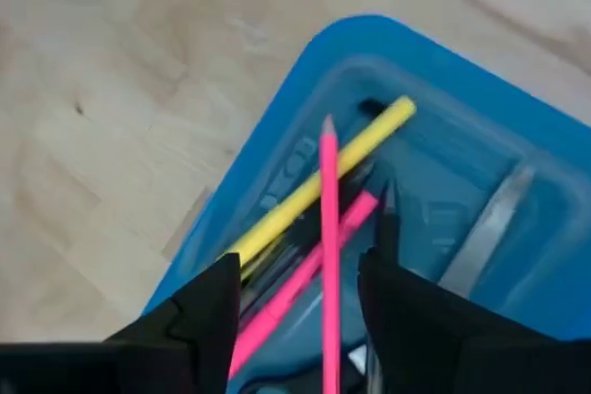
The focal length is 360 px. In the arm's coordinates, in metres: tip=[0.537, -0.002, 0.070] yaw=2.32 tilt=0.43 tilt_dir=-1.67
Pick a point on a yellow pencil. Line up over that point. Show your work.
Yellow pencil: pixel (282, 215)
Spot straight below the gripper: (319, 240)
Offset right in the image ~ -0.016 m
Offset up in the image ~ 0.012 m
Image right, in the arm's axes = (cos(yaw), sin(yaw)) = (cos(2.32), sin(2.32)) = (-0.681, 0.732)
Image up, in the arm's axes = (-sin(yaw), cos(yaw)) = (-0.732, -0.681)
Move = offset right * image right + offset up * image up = -0.016 * (-0.681, 0.732) + 0.012 * (-0.732, -0.681) = (0.002, -0.020) m
New position = tip + move = (0.537, -0.002) + (0.002, -0.020) = (0.539, -0.022) m
Length of the move = sqrt(0.002**2 + (-0.020)**2) = 0.02010 m
Already lined up (within 0.02 m)? 0.02010 >= 0.02, so no
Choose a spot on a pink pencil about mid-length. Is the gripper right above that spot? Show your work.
Pink pencil about mid-length: pixel (331, 315)
Spot straight below the gripper: (319, 240)
Offset right in the image ~ 0.007 m
Offset up in the image ~ -0.029 m
Image right, in the arm's axes = (cos(yaw), sin(yaw)) = (cos(2.32), sin(2.32)) = (-0.681, 0.732)
Image up, in the arm's axes = (-sin(yaw), cos(yaw)) = (-0.732, -0.681)
Move = offset right * image right + offset up * image up = 0.007 * (-0.681, 0.732) + (-0.029) * (-0.732, -0.681) = (0.016, 0.025) m
New position = tip + move = (0.537, -0.002) + (0.016, 0.025) = (0.553, 0.023) m
Length of the move = sqrt(0.016**2 + 0.025**2) = 0.030 m
Lined up (within 0.02 m)? 0.030 >= 0.02, so no
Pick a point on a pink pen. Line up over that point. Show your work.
Pink pen: pixel (265, 322)
Spot straight below the gripper: (319, 240)
Offset right in the image ~ -0.025 m
Offset up in the image ~ -0.039 m
Image right, in the arm's axes = (cos(yaw), sin(yaw)) = (cos(2.32), sin(2.32)) = (-0.681, 0.732)
Image up, in the arm's axes = (-sin(yaw), cos(yaw)) = (-0.732, -0.681)
Move = offset right * image right + offset up * image up = -0.025 * (-0.681, 0.732) + (-0.039) * (-0.732, -0.681) = (0.046, 0.008) m
New position = tip + move = (0.537, -0.002) + (0.046, 0.008) = (0.583, 0.006) m
Length of the move = sqrt(0.046**2 + 0.008**2) = 0.047 m
Already lined up (within 0.02 m)? 0.047 >= 0.02, so no
